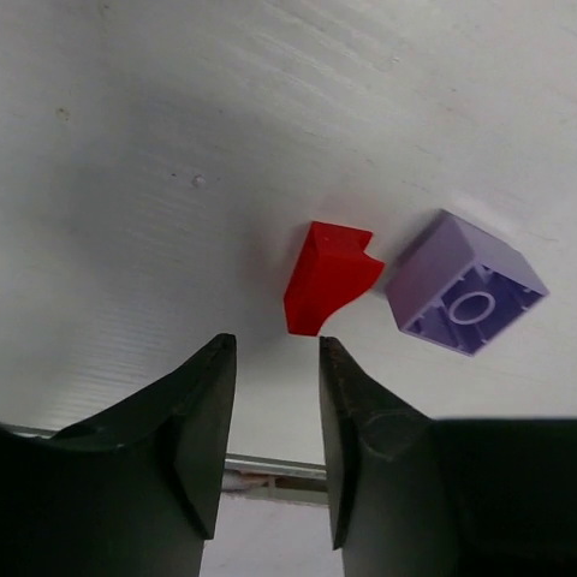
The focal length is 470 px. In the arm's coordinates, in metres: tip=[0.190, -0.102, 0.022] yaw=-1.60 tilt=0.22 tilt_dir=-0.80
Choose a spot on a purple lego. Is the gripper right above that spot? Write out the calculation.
Purple lego: pixel (463, 285)
Where the gripper would land: (270, 315)
Gap right in the picture ≈ 0.053 m
Gap up in the picture ≈ 0.026 m
Picture right, in the arm's axes = (cos(yaw), sin(yaw)) = (cos(-1.60), sin(-1.60)) = (-0.029, -1.000)
Picture up, in the arm's axes = (-sin(yaw), cos(yaw)) = (1.000, -0.029)
Move = gap right * picture right + gap up * picture up = 0.053 * (-0.029, -1.000) + 0.026 * (1.000, -0.029) = (0.024, -0.054) m
Goal = tip + move = (0.190, -0.102) + (0.024, -0.054) = (0.214, -0.156) m
Distance to move = sqrt(0.024^2 + (-0.054)^2) = 0.059 m
Lined up (within 0.02 m)? 0.059 >= 0.02, so no
